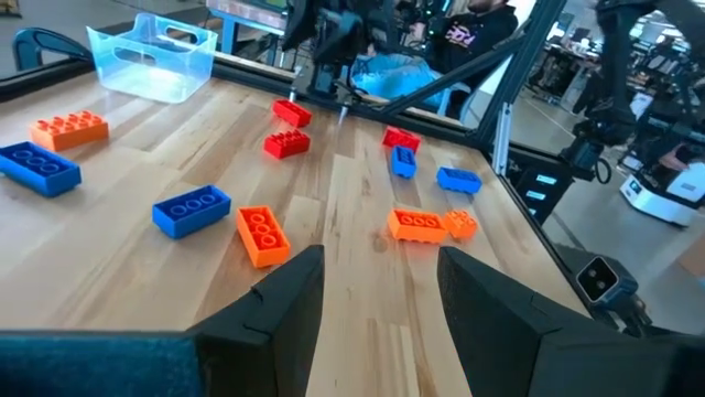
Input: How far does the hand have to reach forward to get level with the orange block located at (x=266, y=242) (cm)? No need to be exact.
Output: 20 cm.
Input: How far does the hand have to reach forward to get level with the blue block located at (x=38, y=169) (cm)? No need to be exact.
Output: 22 cm.
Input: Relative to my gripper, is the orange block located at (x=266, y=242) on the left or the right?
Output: Left.
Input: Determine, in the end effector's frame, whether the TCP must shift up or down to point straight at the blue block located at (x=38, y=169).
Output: Down.
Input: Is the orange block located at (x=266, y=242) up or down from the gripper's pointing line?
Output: Down.
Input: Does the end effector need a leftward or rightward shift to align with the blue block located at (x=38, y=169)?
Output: Left.
